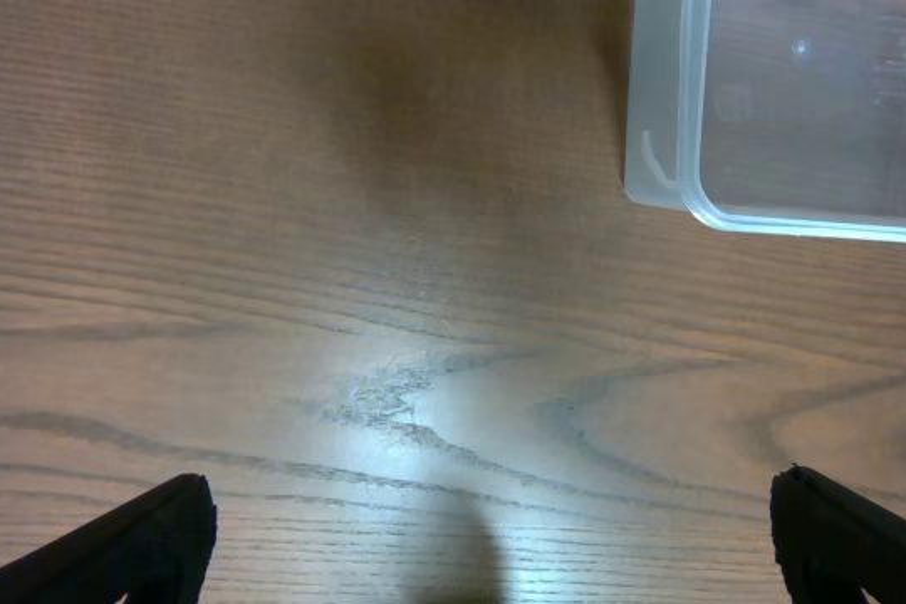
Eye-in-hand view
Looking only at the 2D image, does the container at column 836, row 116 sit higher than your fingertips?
Yes.
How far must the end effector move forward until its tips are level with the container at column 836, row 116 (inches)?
Close to 8.7in.
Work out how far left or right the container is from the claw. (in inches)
Estimate: 6.6in to the right.
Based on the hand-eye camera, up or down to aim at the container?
Looks like up.
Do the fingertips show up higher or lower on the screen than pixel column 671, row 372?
The fingertips are lower in the photo.
